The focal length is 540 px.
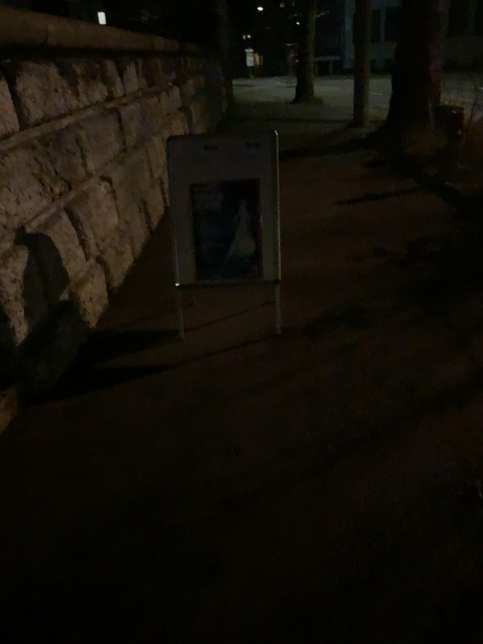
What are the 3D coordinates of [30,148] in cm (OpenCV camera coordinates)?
(-112, -88, 285)

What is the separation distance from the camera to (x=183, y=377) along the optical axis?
9.54 feet

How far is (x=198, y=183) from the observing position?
3148 mm

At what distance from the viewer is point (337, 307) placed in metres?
3.66

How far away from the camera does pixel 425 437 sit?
228 cm

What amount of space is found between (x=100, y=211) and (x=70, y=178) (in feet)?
1.90

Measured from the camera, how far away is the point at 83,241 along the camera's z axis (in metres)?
3.51

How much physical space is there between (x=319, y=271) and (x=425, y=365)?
5.28 ft

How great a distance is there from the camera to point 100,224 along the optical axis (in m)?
3.92

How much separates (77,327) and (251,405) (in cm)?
124

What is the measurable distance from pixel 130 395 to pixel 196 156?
1.43 m

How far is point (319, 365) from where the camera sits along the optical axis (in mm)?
2951

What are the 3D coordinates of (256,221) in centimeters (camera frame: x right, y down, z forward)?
(9, -55, 315)

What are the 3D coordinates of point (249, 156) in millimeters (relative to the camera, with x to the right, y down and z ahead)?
(50, -926, 3127)

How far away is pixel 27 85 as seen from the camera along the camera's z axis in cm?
297

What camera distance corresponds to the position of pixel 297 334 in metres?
3.32

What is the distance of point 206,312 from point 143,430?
1.38 meters

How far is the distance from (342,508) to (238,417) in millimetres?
724
